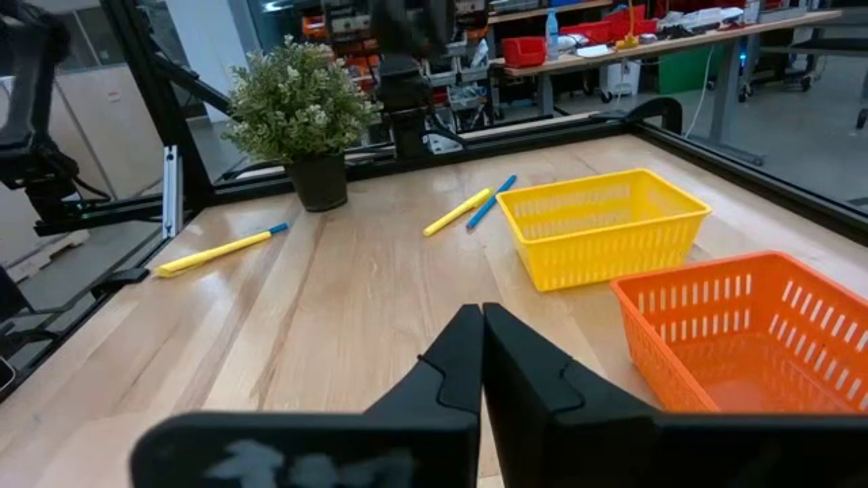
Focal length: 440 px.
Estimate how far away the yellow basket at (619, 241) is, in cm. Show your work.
True size ≈ 15.1 cm
Opposite edges: (515, 242), (709, 209)
Size in pixels = sqrt((709 - 515)^2 + (242 - 209)^2) = 197 px
Depth = focal length * true size / size in pixels = 440 * 15.1 / 197 = 33.7 cm
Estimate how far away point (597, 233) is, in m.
0.334
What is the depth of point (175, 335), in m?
0.399
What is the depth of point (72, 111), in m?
3.240
